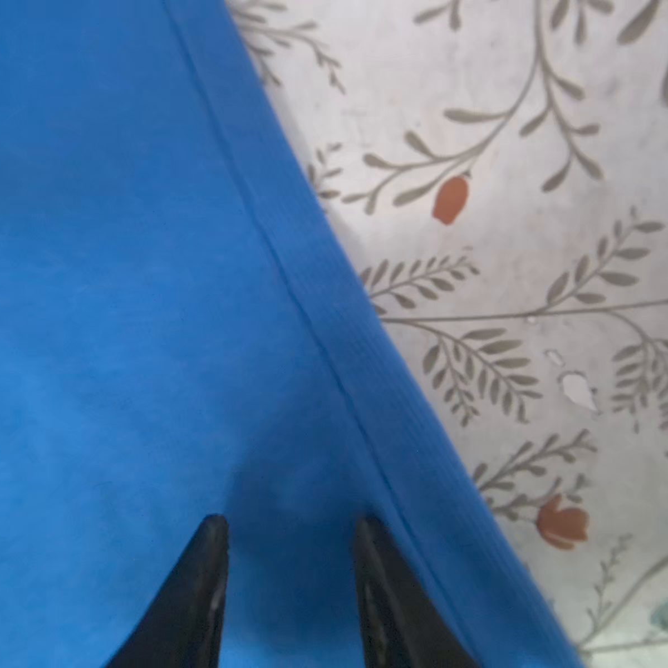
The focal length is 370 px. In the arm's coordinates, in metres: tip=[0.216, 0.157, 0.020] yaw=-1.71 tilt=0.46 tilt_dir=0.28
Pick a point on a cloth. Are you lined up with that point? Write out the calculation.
Cloth: pixel (78, 349)
Going straight down, the gripper lands at: (292, 525)
Error right in the picture ≈ -0.058 m
Error up in the picture ≈ 0.043 m
Picture right, in the arm's axes = (cos(yaw), sin(yaw)) = (cos(-1.71), sin(-1.71)) = (-0.139, -0.990)
Picture up, in the arm's axes = (-sin(yaw), cos(yaw)) = (0.990, -0.139)
Move = error right * picture right + error up * picture up = -0.058 * (-0.139, -0.990) + 0.043 * (0.990, -0.139) = (0.051, 0.051) m
Goal = tip + move = (0.216, 0.157) + (0.051, 0.051) = (0.267, 0.208) m
Length of the move = sqrt(0.051^2 + 0.051^2) = 0.072 m
Lined up (within 0.02 m)? 0.072 >= 0.02, so no
